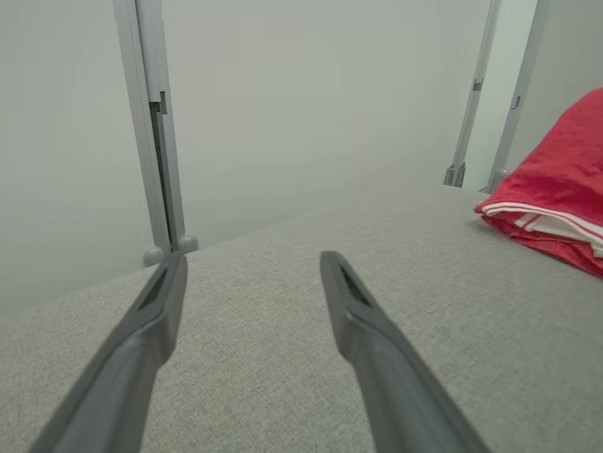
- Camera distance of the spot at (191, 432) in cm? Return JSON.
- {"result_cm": 15.9}
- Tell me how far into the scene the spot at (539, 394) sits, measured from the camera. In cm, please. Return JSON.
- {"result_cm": 20.1}
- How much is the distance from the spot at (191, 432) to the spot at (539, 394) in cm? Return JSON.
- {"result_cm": 19.7}
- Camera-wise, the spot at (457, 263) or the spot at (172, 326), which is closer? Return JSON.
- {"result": "spot at (172, 326)"}
